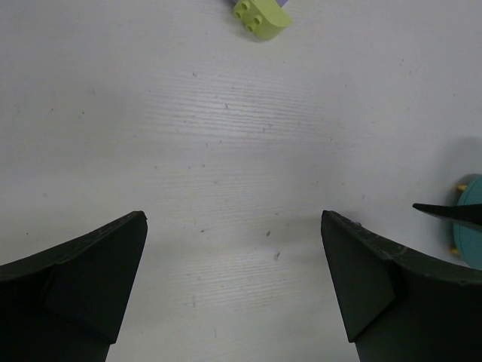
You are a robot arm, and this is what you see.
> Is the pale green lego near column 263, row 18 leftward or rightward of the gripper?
Right
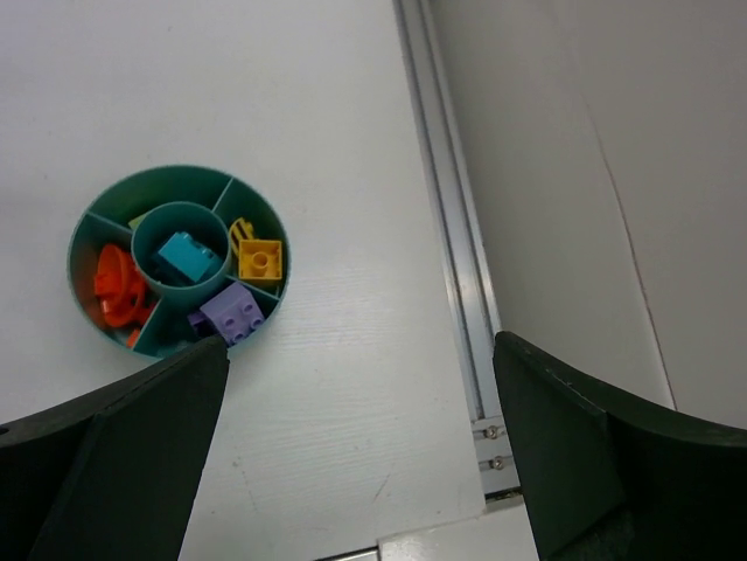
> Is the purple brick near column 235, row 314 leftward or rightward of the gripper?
Left
